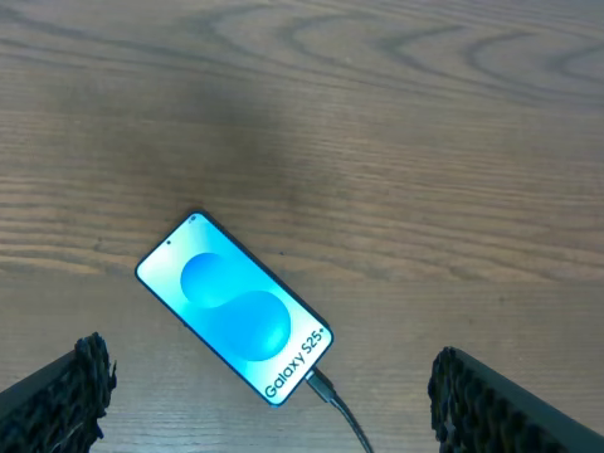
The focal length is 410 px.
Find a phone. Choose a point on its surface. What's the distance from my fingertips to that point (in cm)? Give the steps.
Where the fingertips would meet: at (267, 371), depth ≈ 9.5 cm
Phone: at (256, 322), depth ≈ 32.4 cm
Forward = object depth - fingertip depth = 32.4 - 9.5 = 22.9 cm
Right of the fingertips ≈ -1.1 cm
Down from the fingertips ≈ 4.2 cm
Straight-line distance = √(forward² + right² + down²) = √(22.9² + (-1.1)² + 4.2²) = 23.3 cm
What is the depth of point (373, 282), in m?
0.356
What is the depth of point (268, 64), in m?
0.406
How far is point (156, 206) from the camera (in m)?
0.349
